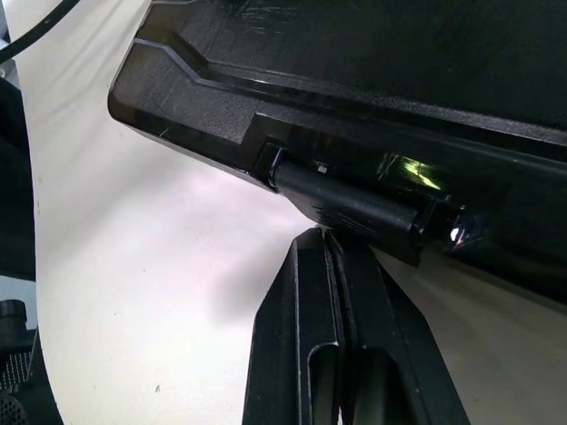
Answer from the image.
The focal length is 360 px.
nearer of the surface at (x=89, y=187) and the surface at (x=305, y=117):
the surface at (x=305, y=117)
straight-line distance the surface at (x=304, y=151) to the surface at (x=223, y=26):
5 cm
sensor-to-surface at (x=470, y=165) distance:
6 cm
distance camera to the surface at (x=304, y=151):
7 cm
viewer distance to the surface at (x=223, y=26):
10 cm
front-most of the surface at (x=154, y=213), the surface at (x=486, y=120):
the surface at (x=486, y=120)
